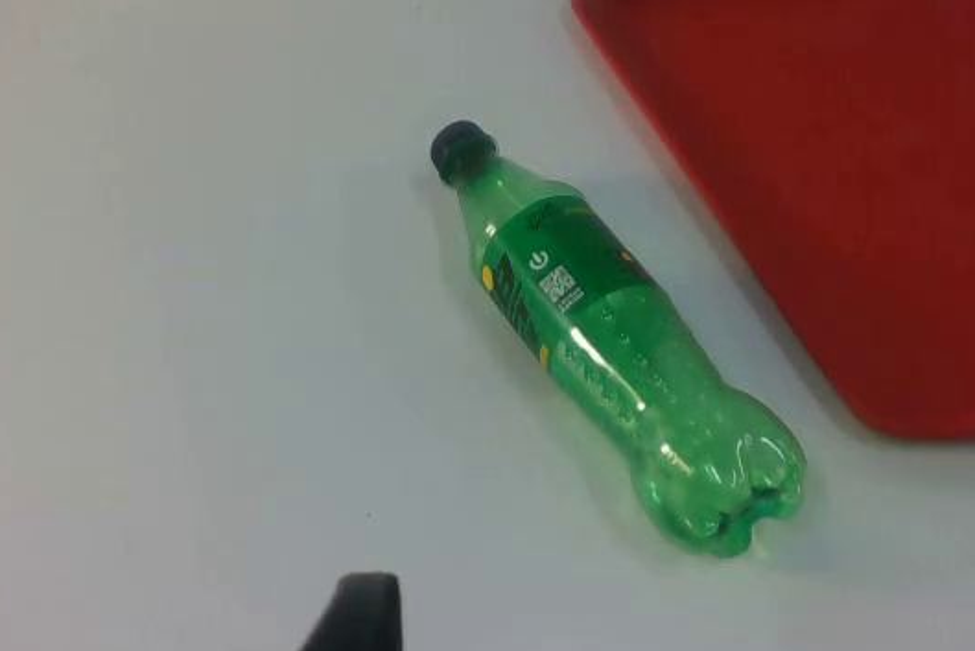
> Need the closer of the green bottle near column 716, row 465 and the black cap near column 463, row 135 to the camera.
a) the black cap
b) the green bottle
b) the green bottle
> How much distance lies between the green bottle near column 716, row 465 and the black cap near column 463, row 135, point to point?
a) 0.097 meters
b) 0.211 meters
b) 0.211 meters
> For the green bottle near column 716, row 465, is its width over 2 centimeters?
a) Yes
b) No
a) Yes
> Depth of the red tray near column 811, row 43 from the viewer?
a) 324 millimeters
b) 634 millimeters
b) 634 millimeters
